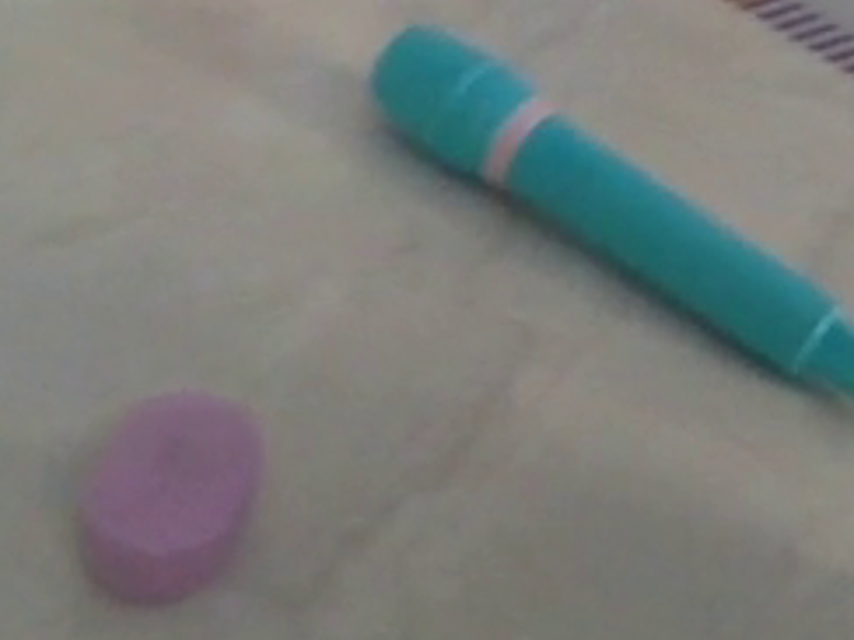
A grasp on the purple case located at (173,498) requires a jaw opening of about 0.044 m.
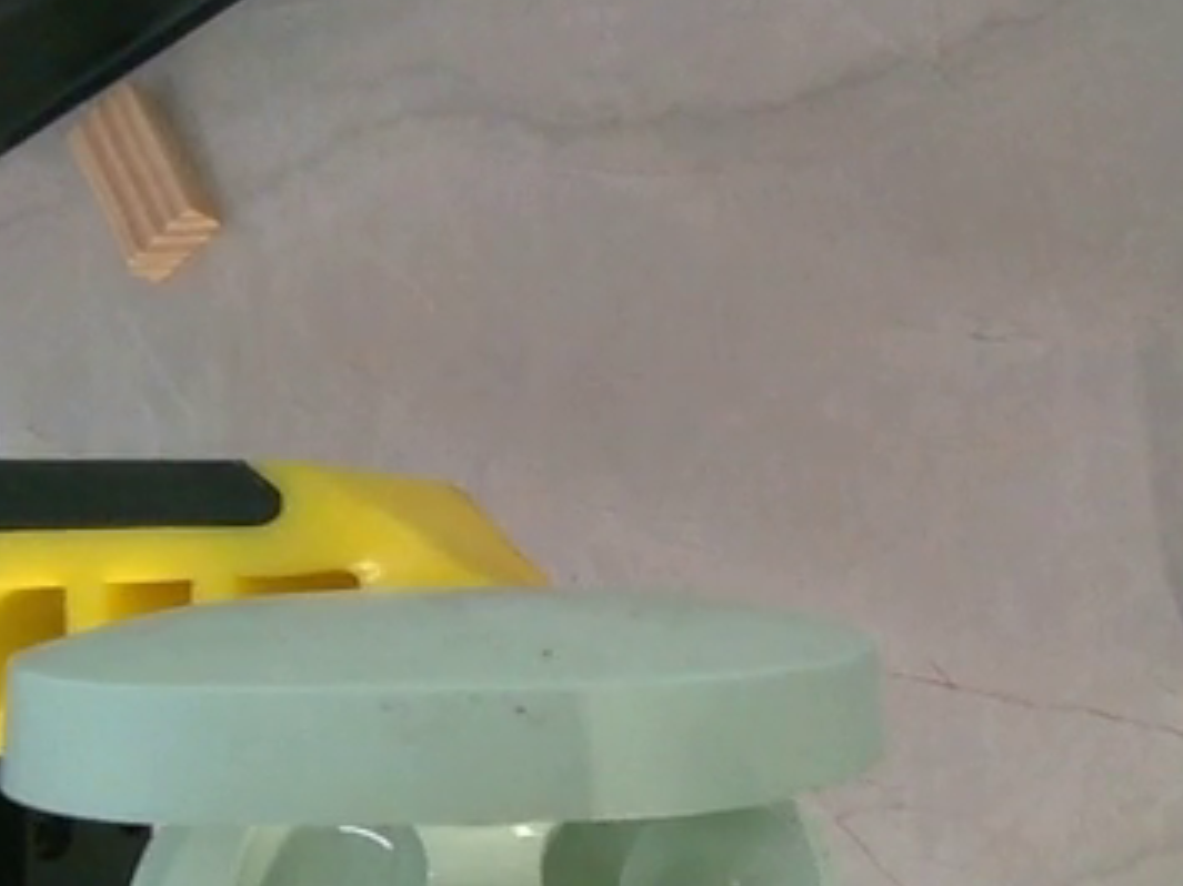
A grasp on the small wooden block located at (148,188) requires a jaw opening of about 0.032 m.
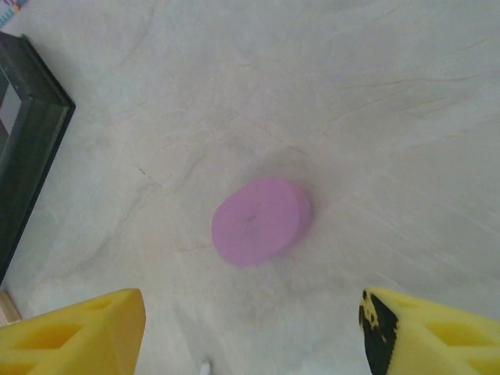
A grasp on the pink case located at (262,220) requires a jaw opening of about 0.041 m.
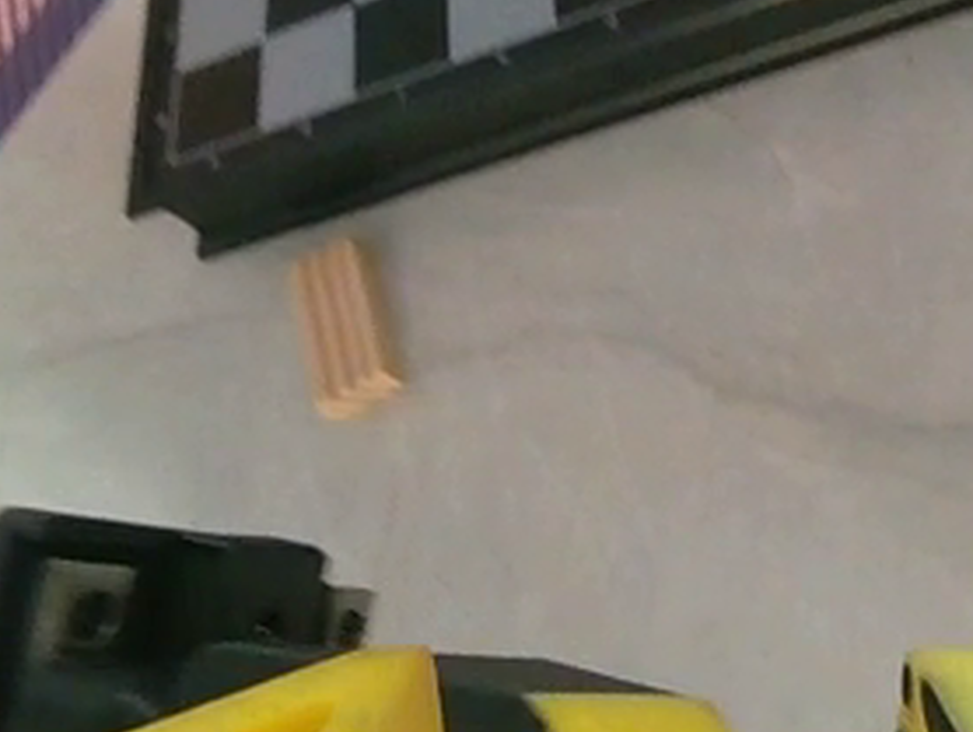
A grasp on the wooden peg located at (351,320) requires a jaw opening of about 0.033 m.
